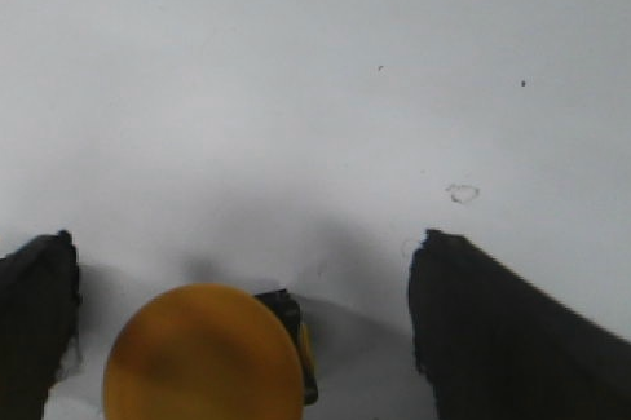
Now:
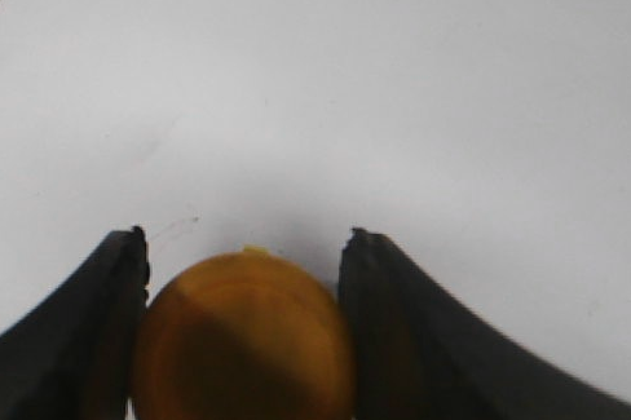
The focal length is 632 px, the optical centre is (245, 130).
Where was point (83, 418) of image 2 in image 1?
on the gripper
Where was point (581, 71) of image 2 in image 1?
[317, 65]
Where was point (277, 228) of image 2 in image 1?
[59, 219]
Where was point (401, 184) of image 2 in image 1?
[166, 172]
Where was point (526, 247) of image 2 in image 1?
[268, 219]
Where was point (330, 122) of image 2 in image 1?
[106, 122]
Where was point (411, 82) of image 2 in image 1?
[176, 82]
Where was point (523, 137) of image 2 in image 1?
[268, 125]
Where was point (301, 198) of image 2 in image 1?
[80, 191]
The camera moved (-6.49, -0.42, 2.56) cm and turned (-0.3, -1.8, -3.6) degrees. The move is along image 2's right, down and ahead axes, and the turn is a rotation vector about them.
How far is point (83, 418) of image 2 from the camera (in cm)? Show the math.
Same point in image 1: it moves with the camera, so can't triangulate
Depth by eye ~ 8.2 cm
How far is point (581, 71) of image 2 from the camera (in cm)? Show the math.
Same point in image 1: (317, 65)
Lens distortion: small
With the camera's turn undone = (317, 65) rotated by (0.3, 1.8, 3.6) degrees = (341, 67)
Shift in x = 341 - 581 = -240 px
Pixels from centre = 341 - 245 = 96 px
Depth = (focal length * move right - pixels from centre * move ahead) / shift = (632 * (-6.49) - 96 * 2.56) / (-240) = (-4101.68 - 245.76) / (-240) = -4347.44 / (-240) = 18.1 cm
